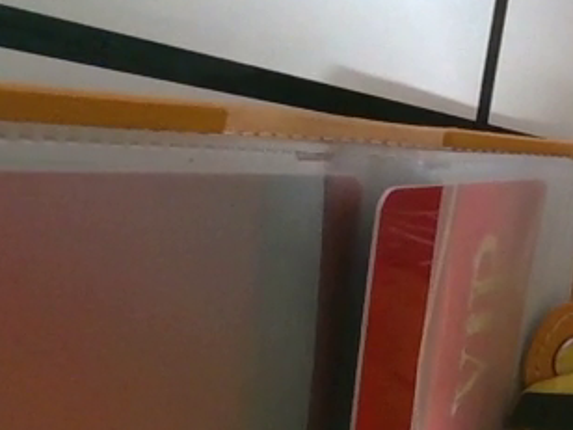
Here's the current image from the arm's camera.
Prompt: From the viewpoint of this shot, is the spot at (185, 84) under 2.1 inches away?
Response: No

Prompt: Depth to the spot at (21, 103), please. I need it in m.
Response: About 0.075 metres from the camera.

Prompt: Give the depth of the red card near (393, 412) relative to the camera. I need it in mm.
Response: 99 millimetres from the camera.

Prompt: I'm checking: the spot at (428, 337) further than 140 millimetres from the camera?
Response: No

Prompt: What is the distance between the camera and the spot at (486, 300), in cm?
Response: 11.5 centimetres or so.

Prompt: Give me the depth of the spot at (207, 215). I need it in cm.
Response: The depth is 8.0 centimetres.

